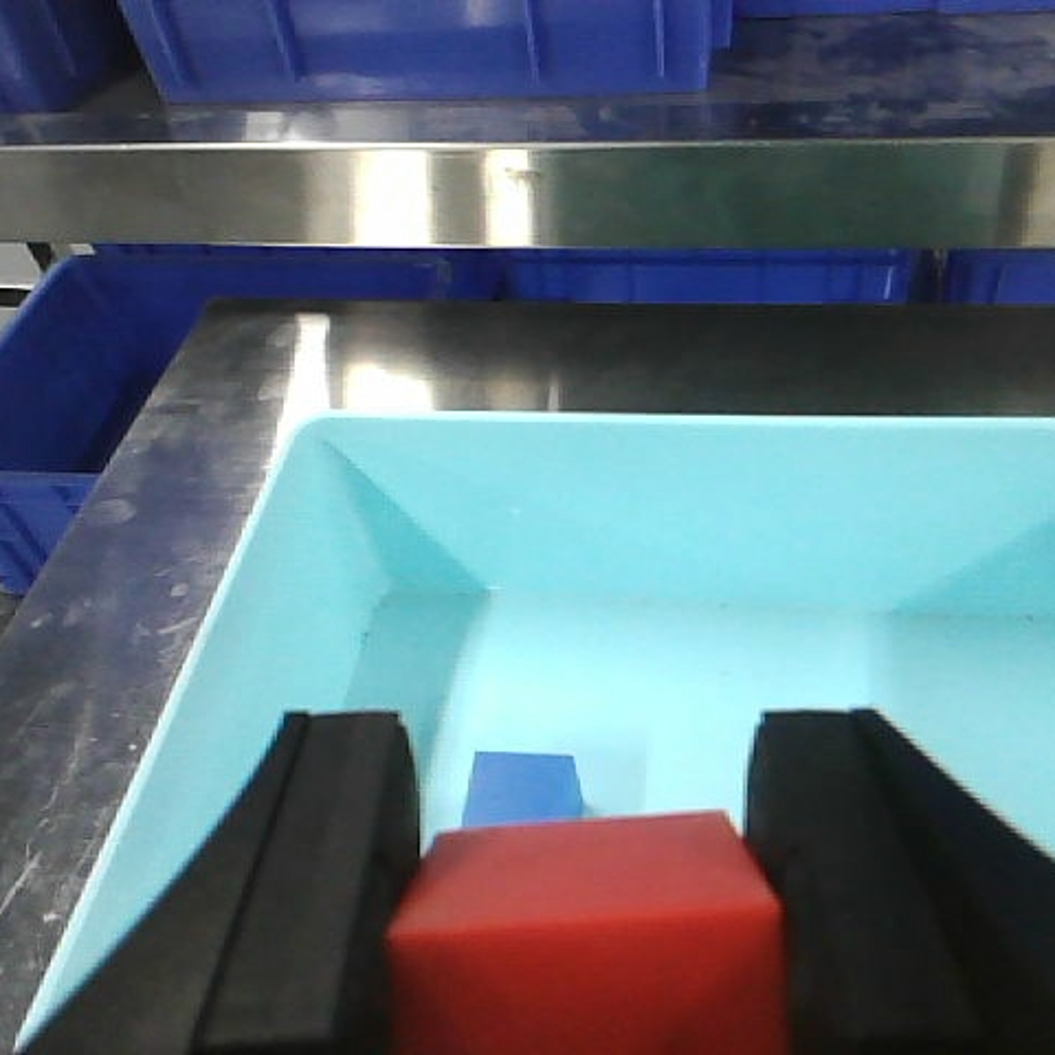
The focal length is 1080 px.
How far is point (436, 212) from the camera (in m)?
0.55
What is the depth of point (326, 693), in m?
0.41
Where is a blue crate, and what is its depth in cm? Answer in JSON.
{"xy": [27, 434], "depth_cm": 101.3}
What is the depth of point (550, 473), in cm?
40.0
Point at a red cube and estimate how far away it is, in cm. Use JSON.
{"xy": [623, 935], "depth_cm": 8.7}
